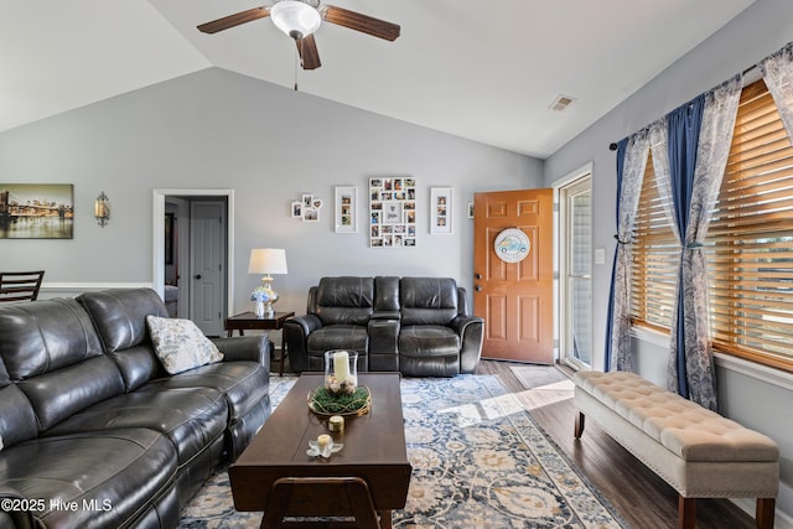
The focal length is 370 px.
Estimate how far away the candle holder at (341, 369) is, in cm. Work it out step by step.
Endpoints: (341, 349), (341, 394)
Real size ~ 22.9 cm
Size in pixels = 394 - 349 = 45 px
Depth = focal length * real size / size in pixels = 370 * 22.9 / 45 = 188.3 cm
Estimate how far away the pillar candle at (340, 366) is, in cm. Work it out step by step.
Endpoints: (341, 350), (342, 382)
Real size ~ 16.3 cm
Size in pixels = sqrt((342 - 341)**2 + (382 - 350)**2) = 32 px
Depth = focal length * real size / size in pixels = 370 * 16.3 / 32 = 188.5 cm
